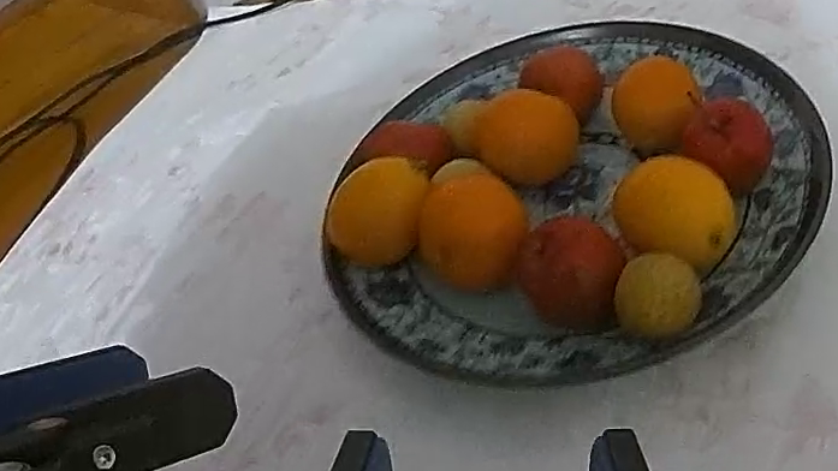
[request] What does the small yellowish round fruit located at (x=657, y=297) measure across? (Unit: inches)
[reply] The real width of the small yellowish round fruit located at (x=657, y=297) is roughly 0.9 in.
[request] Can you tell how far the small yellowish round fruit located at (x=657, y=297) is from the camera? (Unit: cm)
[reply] In this image, the depth of the small yellowish round fruit located at (x=657, y=297) is roughly 19.1 cm.
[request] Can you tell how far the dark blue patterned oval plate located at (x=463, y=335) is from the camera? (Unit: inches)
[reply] The distance between the lens and the dark blue patterned oval plate located at (x=463, y=335) is 8.8 in.
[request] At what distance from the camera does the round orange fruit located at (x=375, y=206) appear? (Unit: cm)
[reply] Relative to the camera, the round orange fruit located at (x=375, y=206) sits at a depth of 23.4 cm.
